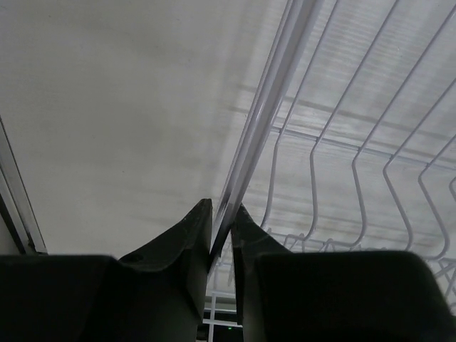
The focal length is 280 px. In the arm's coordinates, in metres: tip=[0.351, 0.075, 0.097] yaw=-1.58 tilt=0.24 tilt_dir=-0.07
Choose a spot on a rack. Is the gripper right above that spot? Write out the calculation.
Rack: pixel (355, 153)
Spot straight below the gripper: (220, 130)
Offset right in the image ~ 0.112 m
Offset up in the image ~ -0.024 m
Image right, in the arm's axes = (cos(yaw), sin(yaw)) = (cos(-1.58), sin(-1.58)) = (-0.009, -1.000)
Image up, in the arm's axes = (-sin(yaw), cos(yaw)) = (1.000, -0.009)
Move = offset right * image right + offset up * image up = 0.112 * (-0.009, -1.000) + (-0.024) * (1.000, -0.009) = (-0.025, -0.112) m
New position = tip + move = (0.351, 0.075) + (-0.025, -0.112) = (0.326, -0.037) m
Distance to move = sqrt((-0.025)**2 + (-0.112)**2) = 0.115 m
Lined up (within 0.02 m)? 0.115 >= 0.02, so no
